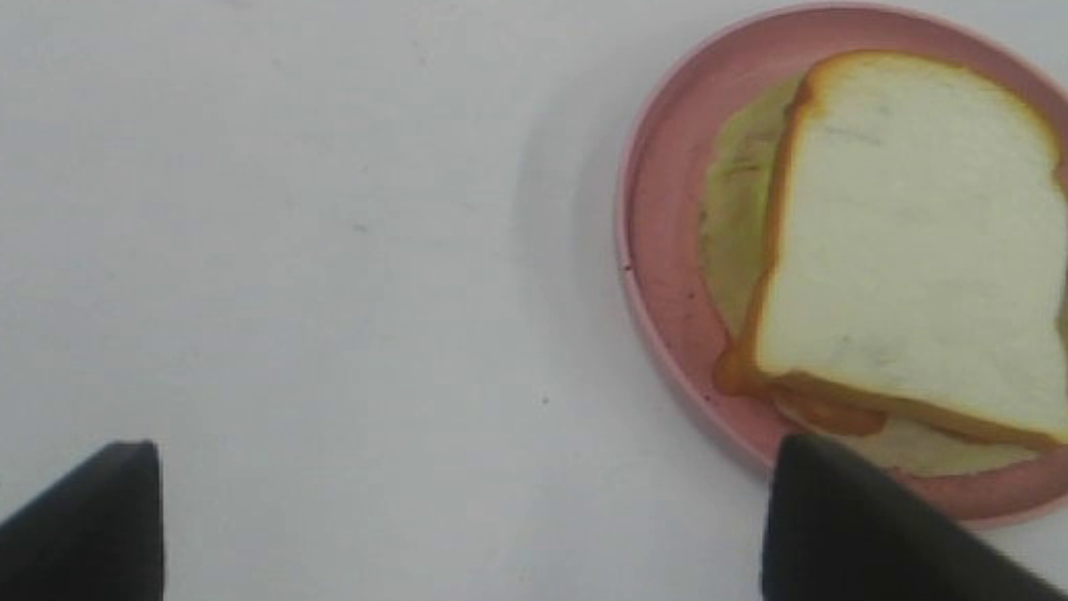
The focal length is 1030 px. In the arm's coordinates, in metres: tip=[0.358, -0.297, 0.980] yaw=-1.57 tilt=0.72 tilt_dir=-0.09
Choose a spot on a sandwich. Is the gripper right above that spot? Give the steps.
Sandwich: pixel (912, 255)
Going straight down, the gripper lands at: (386, 581)
Error right in the picture: about 0.172 m
Error up in the picture: about 0.105 m
Picture right, in the arm's axes = (cos(yaw), sin(yaw)) = (cos(-1.57), sin(-1.57)) = (0.001, -1.000)
Picture up, in the arm's axes = (-sin(yaw), cos(yaw)) = (1.000, 0.001)
Move = error right * picture right + error up * picture up = 0.172 * (0.001, -1.000) + 0.105 * (1.000, 0.001) = (0.105, -0.172) m
Goal = tip + move = (0.358, -0.297) + (0.105, -0.172) = (0.463, -0.469) m
Distance to move = sqrt(0.105^2 + (-0.172)^2) = 0.202 m
Lined up (within 0.02 m)? 0.202 >= 0.02, so no
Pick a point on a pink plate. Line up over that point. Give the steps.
Pink plate: pixel (664, 234)
Going straight down, the gripper lands at: (386, 581)
Error right in the picture: about 0.101 m
Error up in the picture: about 0.126 m
Picture right, in the arm's axes = (cos(yaw), sin(yaw)) = (cos(-1.57), sin(-1.57)) = (0.001, -1.000)
Picture up, in the arm's axes = (-sin(yaw), cos(yaw)) = (1.000, 0.001)
Move = error right * picture right + error up * picture up = 0.101 * (0.001, -1.000) + 0.126 * (1.000, 0.001) = (0.126, -0.101) m
Goal = tip + move = (0.358, -0.297) + (0.126, -0.101) = (0.484, -0.398) m
Distance to move = sqrt(0.126^2 + (-0.101)^2) = 0.161 m
Already lined up (within 0.02 m)? 0.161 >= 0.02, so no
